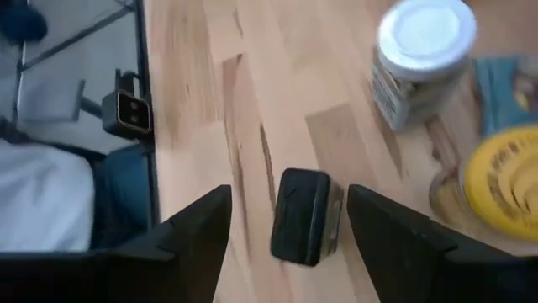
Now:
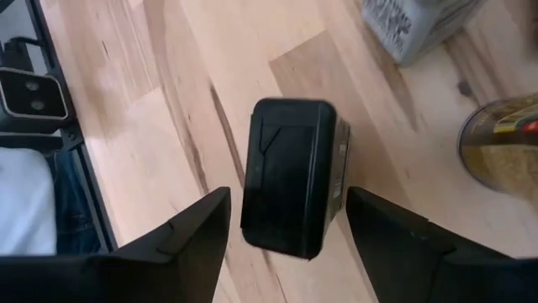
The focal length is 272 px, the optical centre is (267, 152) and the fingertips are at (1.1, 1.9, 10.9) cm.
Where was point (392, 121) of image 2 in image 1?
[386, 170]
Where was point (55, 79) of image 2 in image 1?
[147, 104]
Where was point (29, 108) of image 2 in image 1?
[129, 120]
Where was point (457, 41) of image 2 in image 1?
[433, 122]
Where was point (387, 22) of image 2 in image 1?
[385, 103]
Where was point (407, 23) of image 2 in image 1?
[394, 107]
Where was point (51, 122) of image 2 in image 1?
[139, 132]
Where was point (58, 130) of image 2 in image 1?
[136, 139]
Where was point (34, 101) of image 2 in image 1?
[133, 115]
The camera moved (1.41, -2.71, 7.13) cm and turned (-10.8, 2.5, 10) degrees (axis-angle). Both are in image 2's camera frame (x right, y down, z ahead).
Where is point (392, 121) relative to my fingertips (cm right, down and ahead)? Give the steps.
In image 1: (386, 170)
Lens distortion: small
With the camera's turn undone = (386, 170) rotated by (10.8, -2.5, -10) degrees = (370, 99)
Shift in x = 370 − 392 = -22 px
Pixels from centre = 370 − 267 = 103 px
Depth = (focal length × move right − pixels from centre × move ahead) / shift = (272 × 1.41 − 103 × 7.13) / (-22) = (383.52 − 734.39) / (-22) = -350.87 / (-22) = 15.9 cm
Right of the camera = (x − centre x) × depth / focal length = (392 − 267) × 15.9 / 272 = 7.3 cm
Down from the camera = (y − centre y) × depth / focal length = (121 − 152) × 15.9 / 272 = -1.8 cm
Offset = (right, down, depth) − fingertips = (7.3, -1.8, 15.9) − (1.1, 1.9, 10.9) = (6.2, -3.7, 5.0) cm
Would the fingertips close on that exact spot? no
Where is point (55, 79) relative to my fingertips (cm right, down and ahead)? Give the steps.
In image 1: (147, 104)
Lens distortion: small
With the camera's turn undone = (147, 104) rotated by (10.8, -2.5, -10) degrees = (115, 72)
Shift in x = 115 − 55 = 60 px
Pixels from centre = 115 − 267 = -152 px
Depth = (focal length × move right − pixels from centre × move ahead) / shift = (272 × 1.41 − (-152) × 7.13) / 60 = (383.52 − (-1083.76)) / 60 = 1467.28 / 60 = 24.5 cm
Right of the camera ≈ -19.4 cm
Down from the camera ≈ -6.6 cm
Offset = (right, down, depth) − fingertips = (-19.4, -6.6, 24.5) − (1.1, 1.9, 10.9) = (-20.5, -8.5, 13.6) cm
Would the fingertips close on that exact spot? no
